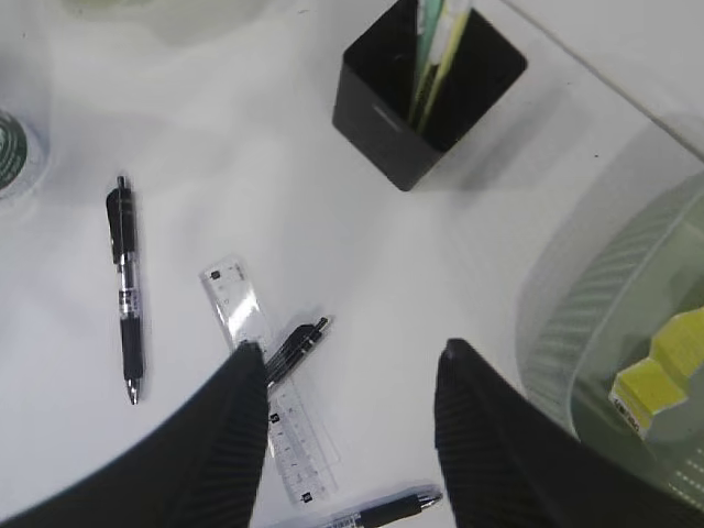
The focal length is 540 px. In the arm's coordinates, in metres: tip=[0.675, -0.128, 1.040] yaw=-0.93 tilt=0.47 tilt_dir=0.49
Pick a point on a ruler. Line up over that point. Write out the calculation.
Ruler: at (297, 450)
Going straight down, the gripper lands at: (315, 295)
Offset right in the picture ≈ -0.013 m
Offset up in the picture ≈ -0.099 m
Picture right, in the arm's axes = (cos(yaw), sin(yaw)) = (cos(-0.93), sin(-0.93)) = (0.598, -0.802)
Picture up, in the arm's axes = (-sin(yaw), cos(yaw)) = (0.802, 0.598)
Move = offset right × picture right + offset up × picture up = -0.013 × (0.598, -0.802) + (-0.099) × (0.802, 0.598) = (-0.087, -0.049) m
New position = tip + move = (0.675, -0.128) + (-0.087, -0.049) = (0.588, -0.177) m
Distance to move = √((-0.087)² + (-0.049)²) = 0.100 m
Lined up to begin with (within 0.02 m)? 0.100 ≥ 0.02, so no
